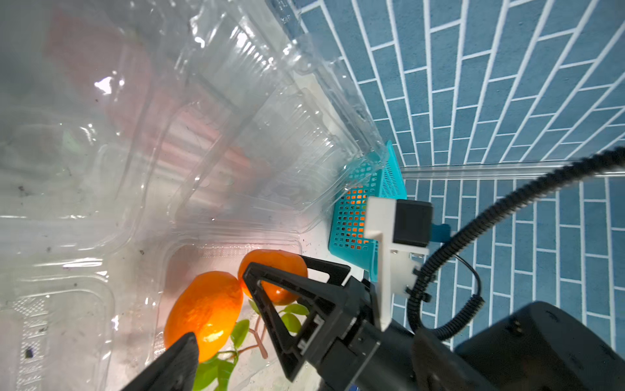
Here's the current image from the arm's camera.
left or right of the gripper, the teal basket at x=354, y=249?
Right
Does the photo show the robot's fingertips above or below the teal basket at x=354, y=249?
Below
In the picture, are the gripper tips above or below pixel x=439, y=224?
Below
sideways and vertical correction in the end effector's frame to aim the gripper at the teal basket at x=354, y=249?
Right: 0.094 m, then down: 0.168 m
